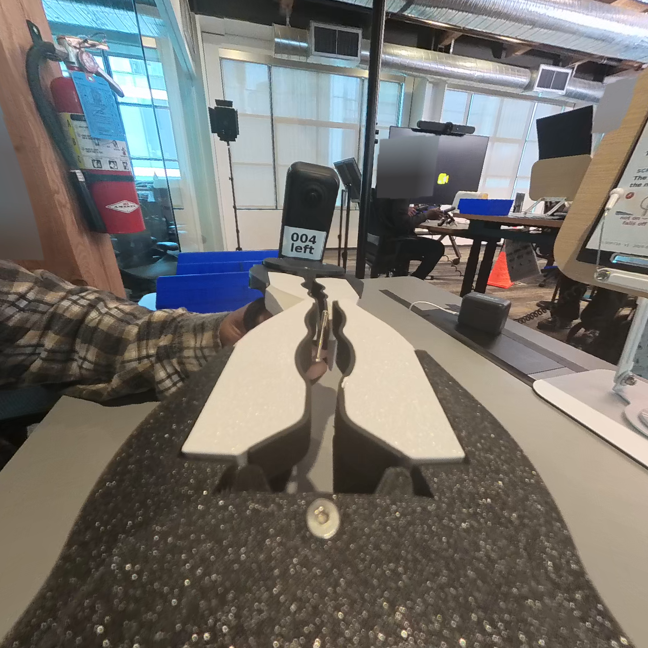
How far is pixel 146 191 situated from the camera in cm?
365.1

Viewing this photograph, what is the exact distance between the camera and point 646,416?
311 millimetres

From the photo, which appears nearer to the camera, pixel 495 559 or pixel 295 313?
pixel 495 559

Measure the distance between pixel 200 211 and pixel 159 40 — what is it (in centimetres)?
187.3

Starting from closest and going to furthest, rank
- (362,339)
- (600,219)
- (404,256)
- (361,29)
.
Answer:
1. (362,339)
2. (600,219)
3. (404,256)
4. (361,29)

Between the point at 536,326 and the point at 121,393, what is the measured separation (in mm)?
2879

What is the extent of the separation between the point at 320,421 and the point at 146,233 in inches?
114.99

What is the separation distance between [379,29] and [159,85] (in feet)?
12.998

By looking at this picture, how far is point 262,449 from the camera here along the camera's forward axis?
0.064m

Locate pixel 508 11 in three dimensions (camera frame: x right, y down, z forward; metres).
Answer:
(1.888, -3.205, 2.871)

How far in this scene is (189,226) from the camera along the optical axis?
13.850 feet

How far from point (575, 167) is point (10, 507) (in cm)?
231.7

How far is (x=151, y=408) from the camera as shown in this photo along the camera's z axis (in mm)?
326

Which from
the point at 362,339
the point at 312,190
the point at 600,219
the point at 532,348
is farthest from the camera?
the point at 532,348

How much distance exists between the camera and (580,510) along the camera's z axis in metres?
0.229

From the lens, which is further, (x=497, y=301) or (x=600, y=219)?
(x=497, y=301)

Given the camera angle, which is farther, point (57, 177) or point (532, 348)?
point (57, 177)

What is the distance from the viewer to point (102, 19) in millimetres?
3034

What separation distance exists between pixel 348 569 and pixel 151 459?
4.6cm

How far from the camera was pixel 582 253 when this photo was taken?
13.02 inches

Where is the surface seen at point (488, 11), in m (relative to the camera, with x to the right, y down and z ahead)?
(1.676, -3.184, 2.847)

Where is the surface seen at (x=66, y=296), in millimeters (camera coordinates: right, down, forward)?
(-303, -33, 333)

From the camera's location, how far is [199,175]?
4139mm
